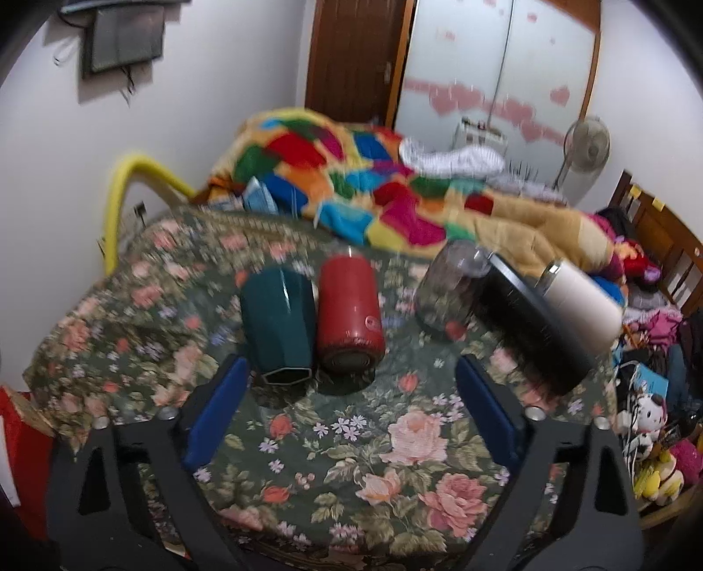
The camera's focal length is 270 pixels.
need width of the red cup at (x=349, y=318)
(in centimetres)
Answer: 5.5
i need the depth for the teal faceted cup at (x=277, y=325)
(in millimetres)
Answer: 207
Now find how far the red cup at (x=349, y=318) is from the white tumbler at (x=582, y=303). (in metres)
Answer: 0.287
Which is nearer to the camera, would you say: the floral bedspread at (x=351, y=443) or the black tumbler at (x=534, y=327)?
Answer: floral bedspread
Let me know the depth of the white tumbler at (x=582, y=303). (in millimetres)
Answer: 242
